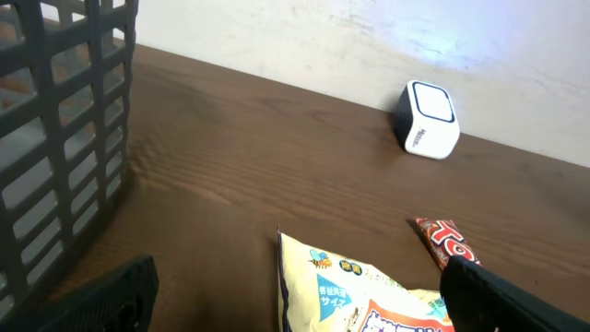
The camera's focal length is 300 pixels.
Taking x to grow rightward, would the offset dx = x_centre - x_object for the basket near (55, 129) be positive or negative? Answer: positive
To push the scanner off the nearer of the photo's left and right edges, which side of it do I poke, left or right? Answer: left
Poking the scanner so it moves away from the image's vertical centre line: left or right side? Answer: left
